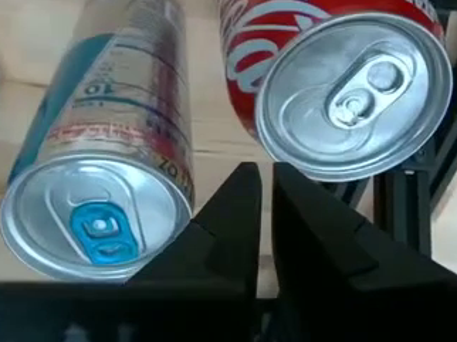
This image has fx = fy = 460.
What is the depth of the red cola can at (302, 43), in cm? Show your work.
Actual size ≈ 5.9 cm
Edges: (224, 59), (438, 16)
Size in pixels = √((438 - 224)² + (59 - 16)²) = 218 px
Distance from the camera = focal length × actual size / size in pixels = 460 × 5.9 / 218 = 12.4 cm
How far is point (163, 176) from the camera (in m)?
0.13
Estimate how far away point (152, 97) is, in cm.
14.3
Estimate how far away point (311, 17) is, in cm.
11.5
